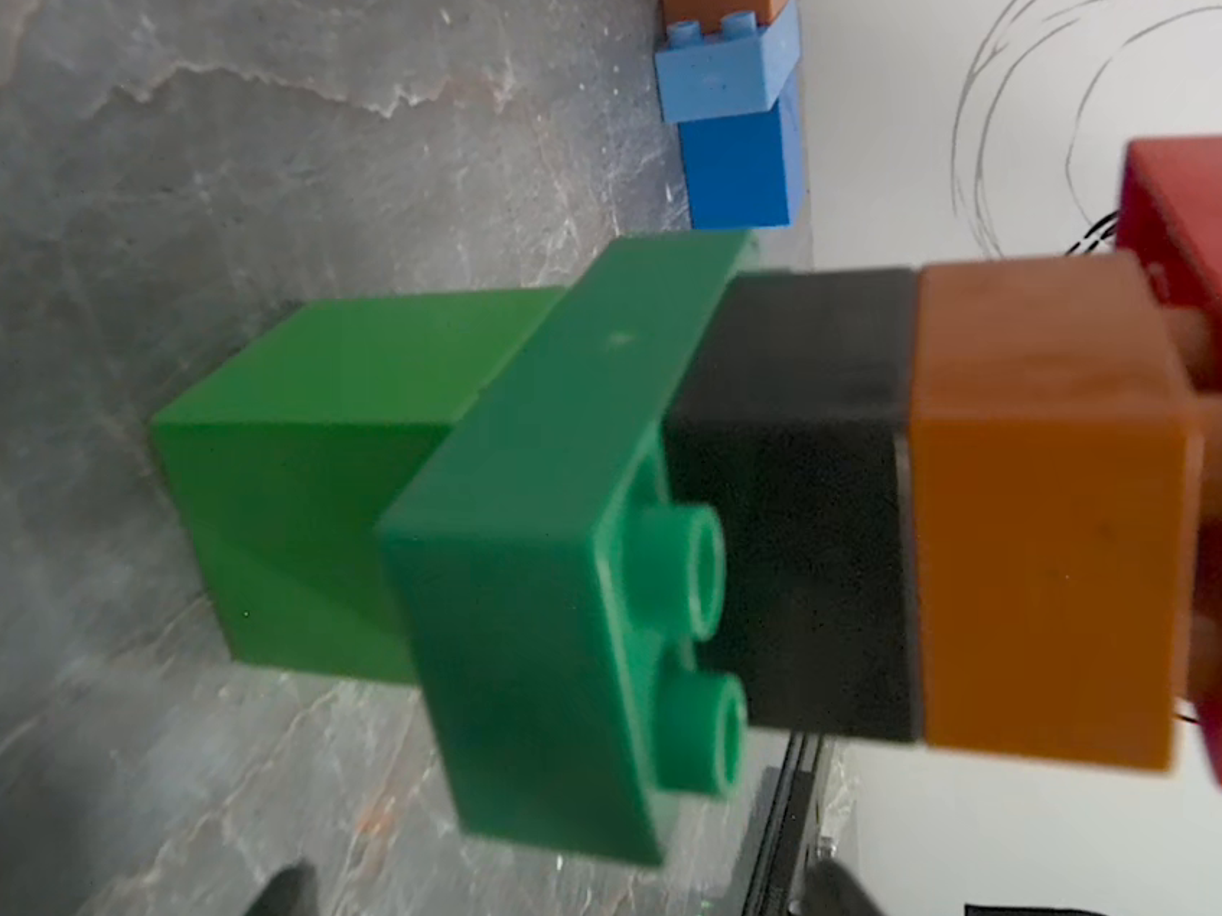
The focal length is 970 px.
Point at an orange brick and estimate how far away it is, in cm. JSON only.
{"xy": [1052, 530], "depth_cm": 7.2}
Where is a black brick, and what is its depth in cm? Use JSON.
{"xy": [797, 498], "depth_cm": 7.8}
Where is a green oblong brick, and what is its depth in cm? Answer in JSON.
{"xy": [528, 560], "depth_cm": 7.1}
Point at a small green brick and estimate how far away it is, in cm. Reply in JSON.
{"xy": [302, 498], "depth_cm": 10.1}
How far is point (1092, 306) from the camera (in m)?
0.084
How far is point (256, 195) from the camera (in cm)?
12.1
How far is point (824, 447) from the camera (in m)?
0.077
